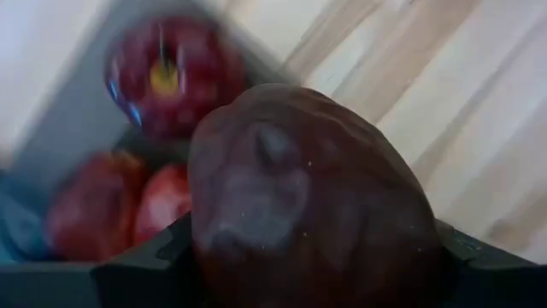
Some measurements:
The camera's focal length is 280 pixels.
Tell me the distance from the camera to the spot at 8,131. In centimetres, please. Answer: 22.1 centimetres
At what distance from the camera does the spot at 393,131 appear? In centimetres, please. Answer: 21.8 centimetres
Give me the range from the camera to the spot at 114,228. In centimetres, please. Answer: 16.6 centimetres
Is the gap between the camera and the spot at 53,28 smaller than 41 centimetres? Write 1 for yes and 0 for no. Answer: 1
